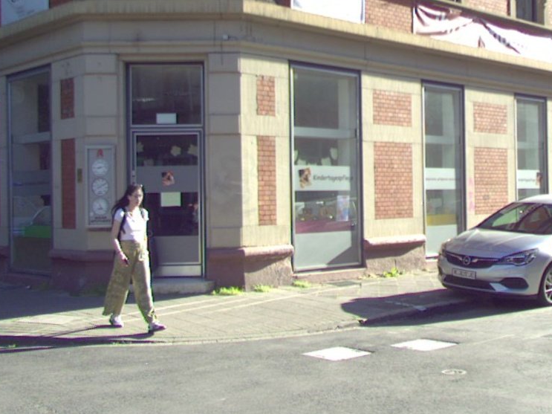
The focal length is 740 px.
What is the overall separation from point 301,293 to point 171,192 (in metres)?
2.62

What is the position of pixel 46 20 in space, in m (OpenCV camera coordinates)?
(-3.56, -2.83, 11.89)

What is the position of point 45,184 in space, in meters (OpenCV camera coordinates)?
(-3.68, -0.36, 12.36)

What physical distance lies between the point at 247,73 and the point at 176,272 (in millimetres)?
3146

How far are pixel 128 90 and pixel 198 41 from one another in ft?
4.33

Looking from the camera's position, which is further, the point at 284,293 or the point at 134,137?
the point at 134,137

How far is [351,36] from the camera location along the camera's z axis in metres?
12.7

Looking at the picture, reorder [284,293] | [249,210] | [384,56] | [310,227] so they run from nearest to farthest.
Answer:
[284,293], [249,210], [310,227], [384,56]

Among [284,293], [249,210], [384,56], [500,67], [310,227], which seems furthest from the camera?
[500,67]

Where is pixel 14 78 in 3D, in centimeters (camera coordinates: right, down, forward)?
(-452, -218, 1334)

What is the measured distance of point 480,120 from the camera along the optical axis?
14.9 m

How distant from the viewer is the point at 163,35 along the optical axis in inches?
442

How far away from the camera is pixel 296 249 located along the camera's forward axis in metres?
12.0

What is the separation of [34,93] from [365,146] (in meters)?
5.95

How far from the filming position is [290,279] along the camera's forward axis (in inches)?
462

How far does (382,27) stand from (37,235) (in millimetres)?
6762

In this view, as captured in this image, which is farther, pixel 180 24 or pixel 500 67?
pixel 500 67

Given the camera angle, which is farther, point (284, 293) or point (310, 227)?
point (310, 227)

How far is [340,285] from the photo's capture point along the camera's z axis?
11.4 meters

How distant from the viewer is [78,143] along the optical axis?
11484mm

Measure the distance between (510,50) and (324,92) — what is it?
405 centimetres

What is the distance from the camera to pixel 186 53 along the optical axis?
11324mm

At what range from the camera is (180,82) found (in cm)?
1372
